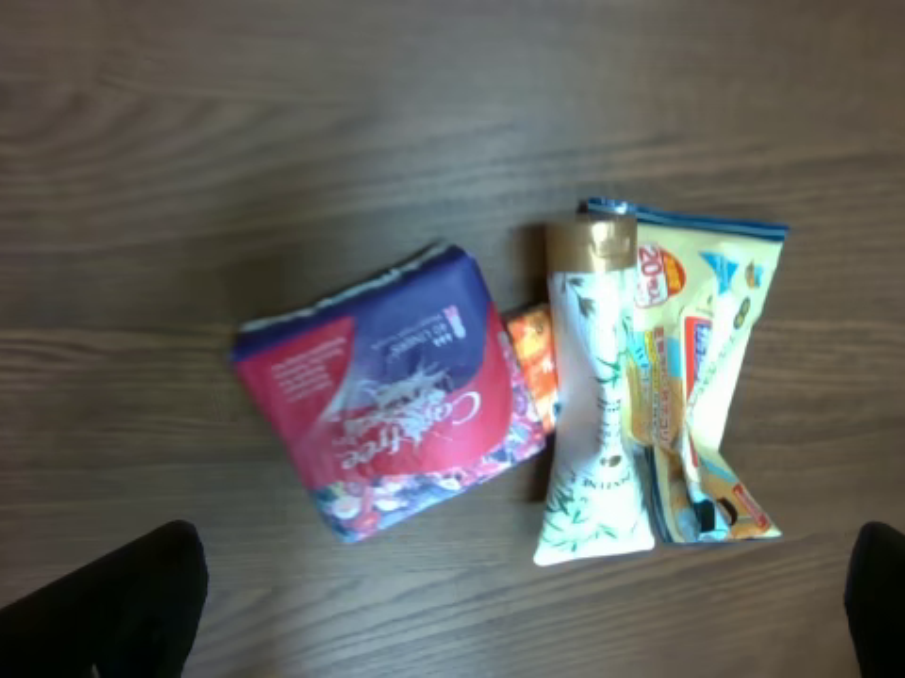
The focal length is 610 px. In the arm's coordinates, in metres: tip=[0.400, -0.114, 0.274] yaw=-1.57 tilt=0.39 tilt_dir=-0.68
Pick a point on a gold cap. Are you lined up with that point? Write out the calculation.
Gold cap: at (591, 243)
Where the gripper would land: (403, 339)
Offset right in the picture ≈ 0.091 m
Offset up in the picture ≈ 0.048 m
Picture right, in the arm's axes = (cos(yaw), sin(yaw)) = (cos(-1.57), sin(-1.57)) = (0.001, -1.000)
Picture up, in the arm's axes = (-sin(yaw), cos(yaw)) = (1.000, 0.001)
Move = offset right × picture right + offset up × picture up = 0.091 × (0.001, -1.000) + 0.048 × (1.000, 0.001) = (0.048, -0.091) m
Target = tip + move = (0.400, -0.114) + (0.048, -0.091) = (0.448, -0.205) m
Distance to move = √(0.048² + (-0.091)²) = 0.103 m
Lined up (within 0.02 m)? 0.103 ≥ 0.02, so no
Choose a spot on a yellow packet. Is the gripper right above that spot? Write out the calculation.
Yellow packet: at (707, 257)
Where the gripper would land: (403, 339)
Offset right in the picture ≈ 0.180 m
Offset up in the picture ≈ 0.042 m
Picture right, in the arm's axes = (cos(yaw), sin(yaw)) = (cos(-1.57), sin(-1.57)) = (0.001, -1.000)
Picture up, in the arm's axes = (-sin(yaw), cos(yaw)) = (1.000, 0.001)
Move = offset right × picture right + offset up × picture up = 0.180 × (0.001, -1.000) + 0.042 × (1.000, 0.001) = (0.042, -0.180) m
Target = tip + move = (0.400, -0.114) + (0.042, -0.180) = (0.442, -0.294) m
Distance to move = √(0.042² + (-0.180)²) = 0.185 m
Lined up (within 0.02 m)? 0.185 ≥ 0.02, so no
